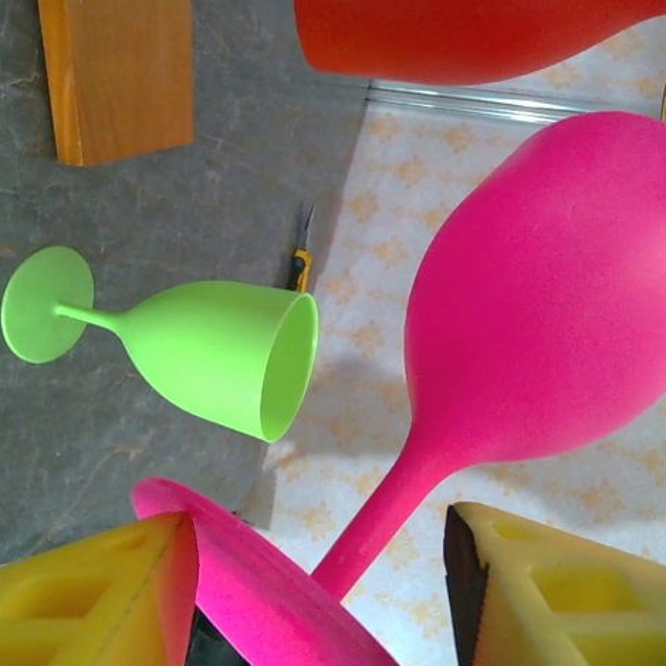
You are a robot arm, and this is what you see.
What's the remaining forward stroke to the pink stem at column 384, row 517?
1.8 cm
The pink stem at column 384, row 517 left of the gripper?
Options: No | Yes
No
